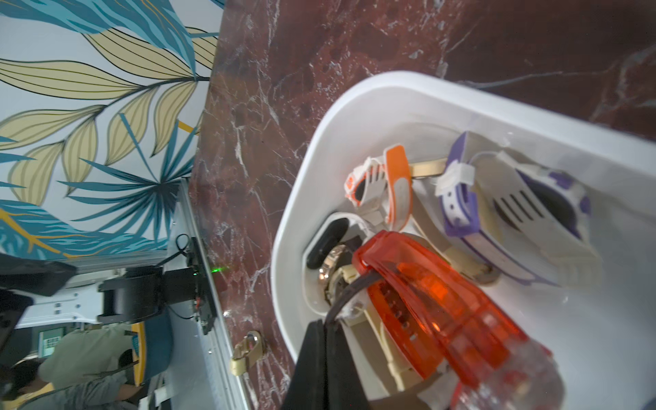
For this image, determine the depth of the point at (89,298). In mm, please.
380 mm
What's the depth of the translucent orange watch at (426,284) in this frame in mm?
83 mm
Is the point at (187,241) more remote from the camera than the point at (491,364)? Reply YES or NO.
YES
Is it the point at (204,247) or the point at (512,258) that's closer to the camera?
the point at (512,258)
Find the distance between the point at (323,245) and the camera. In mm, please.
170 mm
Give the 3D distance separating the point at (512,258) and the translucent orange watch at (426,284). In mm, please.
39 mm
